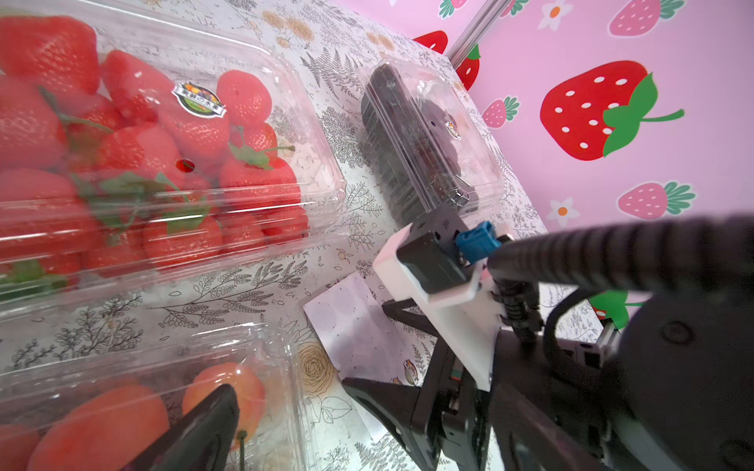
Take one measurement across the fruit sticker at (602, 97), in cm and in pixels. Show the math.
Physical size ≈ 16.0 cm
Edges: (589, 70), (627, 144)
Apparent size = √((627 − 589)² + (144 − 70)²) = 83 px
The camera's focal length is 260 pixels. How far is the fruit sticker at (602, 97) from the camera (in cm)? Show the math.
Distance = focal length × physical size ÷ apparent size = 260 × 16.0 ÷ 83 = 50.1 cm
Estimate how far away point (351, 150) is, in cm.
32.7
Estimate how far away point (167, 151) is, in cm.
15.0
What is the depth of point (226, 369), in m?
0.161
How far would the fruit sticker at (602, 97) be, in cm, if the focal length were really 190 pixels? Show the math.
Distance = focal length × physical size ÷ apparent size = 190 × 16.0 ÷ 83 = 36.6 cm
